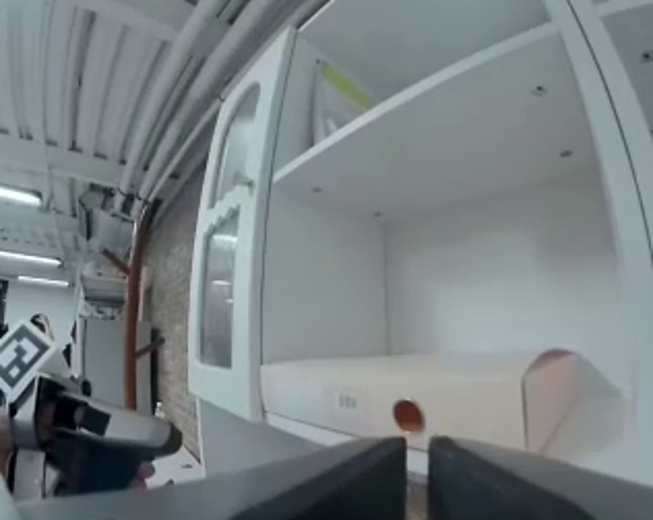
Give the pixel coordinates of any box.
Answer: (408, 388)
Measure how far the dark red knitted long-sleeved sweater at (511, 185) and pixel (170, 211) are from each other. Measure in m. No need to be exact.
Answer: I can't answer that: there isn't a dark red knitted long-sleeved sweater in the photo.
